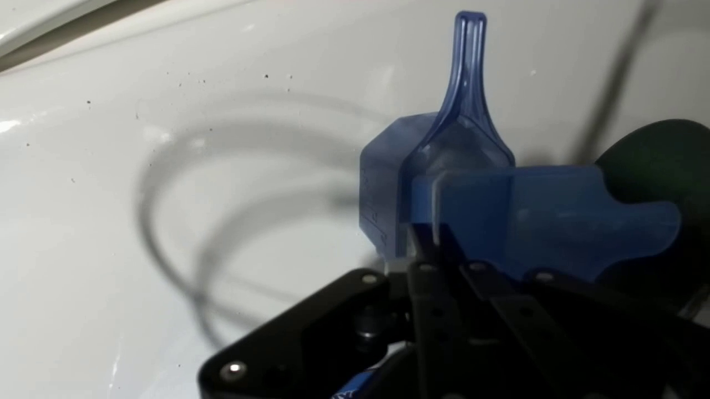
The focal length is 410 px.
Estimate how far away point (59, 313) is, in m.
0.207
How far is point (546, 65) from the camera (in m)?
0.280
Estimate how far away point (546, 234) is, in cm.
16.7
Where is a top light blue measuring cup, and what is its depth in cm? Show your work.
Position in the image: (554, 221)
Edges: (431, 223), (680, 223)
Apparent span = 680 - 431 = 249 px
Physical span ≈ 9.5 cm
Distance = focal length · physical span / apparent span = 410 · 9.5 / 249 = 15.6 cm
